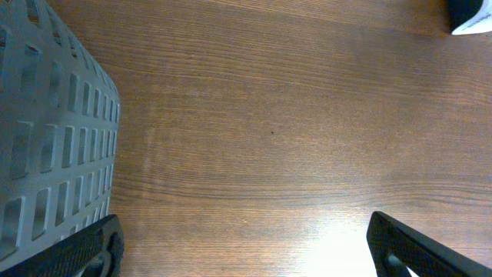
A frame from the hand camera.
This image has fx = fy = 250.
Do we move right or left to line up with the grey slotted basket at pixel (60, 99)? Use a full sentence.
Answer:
To reach the grey slotted basket at pixel (60, 99), the hand has to go left.
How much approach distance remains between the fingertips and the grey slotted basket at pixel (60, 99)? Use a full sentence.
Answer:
The remaining forward travel before the fingers are even with the grey slotted basket at pixel (60, 99) is 73 mm.
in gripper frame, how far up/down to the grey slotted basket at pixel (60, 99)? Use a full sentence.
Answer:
The up/down offset of the grey slotted basket at pixel (60, 99) from the tool axis, in the end effector's frame, is 28 mm up.
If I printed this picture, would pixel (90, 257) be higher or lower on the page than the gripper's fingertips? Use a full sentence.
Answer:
In the picture, pixel (90, 257) appears lower than the gripper's fingertips.
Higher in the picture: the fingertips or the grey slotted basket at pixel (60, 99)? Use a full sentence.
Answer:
In the picture, the grey slotted basket at pixel (60, 99) appears higher than the fingertips.
